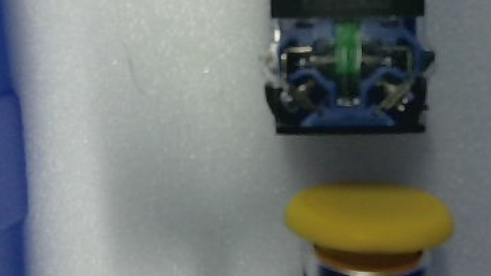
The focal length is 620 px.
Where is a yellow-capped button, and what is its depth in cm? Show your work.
Location: (362, 218)
Opposite edges: (285, 219), (452, 219)
Size in the image = 452 − 285 = 167 px
True size ≈ 4.0 cm
Distance from the camera = focal length × true size / size in the image = 620 × 4.0 / 167 = 14.9 cm
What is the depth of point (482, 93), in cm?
17.9
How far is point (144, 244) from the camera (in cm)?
18.5
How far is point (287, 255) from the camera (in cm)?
18.4
